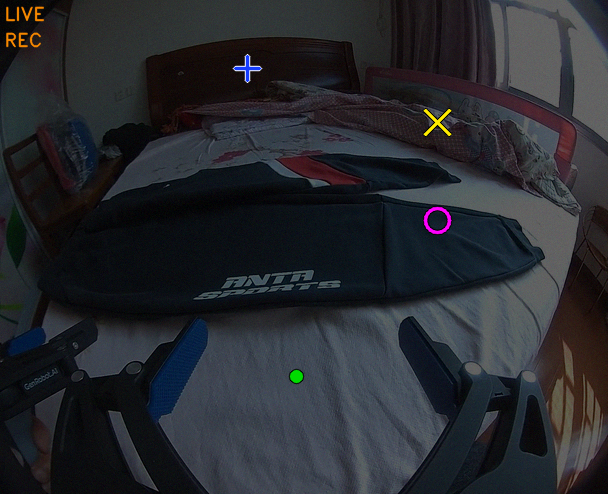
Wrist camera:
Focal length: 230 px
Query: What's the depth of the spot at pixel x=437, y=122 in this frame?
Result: The camera is 25.2 in from the spot at pixel x=437, y=122.
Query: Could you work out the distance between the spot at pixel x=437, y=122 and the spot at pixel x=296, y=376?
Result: Straight line: 34.7 in.
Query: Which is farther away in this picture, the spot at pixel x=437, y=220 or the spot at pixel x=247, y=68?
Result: I'd go with the spot at pixel x=247, y=68.
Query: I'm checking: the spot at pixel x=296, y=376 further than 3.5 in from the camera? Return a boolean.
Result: True
